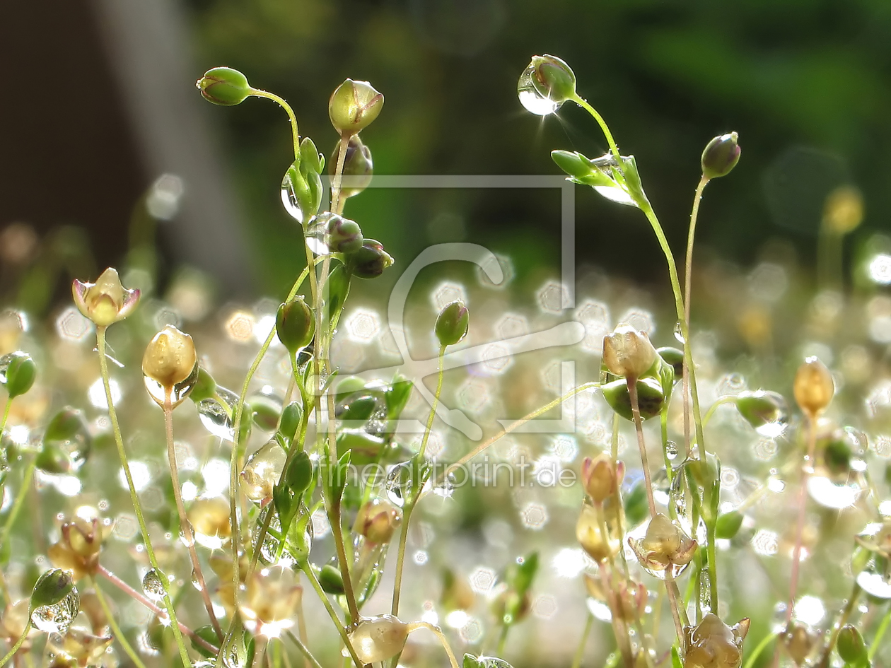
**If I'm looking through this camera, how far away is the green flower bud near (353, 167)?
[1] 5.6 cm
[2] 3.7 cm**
[1]

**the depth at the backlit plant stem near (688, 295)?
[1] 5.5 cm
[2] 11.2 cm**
[1]

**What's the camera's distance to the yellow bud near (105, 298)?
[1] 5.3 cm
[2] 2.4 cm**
[1]

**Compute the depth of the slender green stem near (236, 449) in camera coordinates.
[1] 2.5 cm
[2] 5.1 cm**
[2]

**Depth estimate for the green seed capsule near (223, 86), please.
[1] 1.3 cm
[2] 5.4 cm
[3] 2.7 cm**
[2]

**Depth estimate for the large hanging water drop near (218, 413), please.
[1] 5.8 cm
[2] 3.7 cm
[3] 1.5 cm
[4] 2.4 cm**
[1]

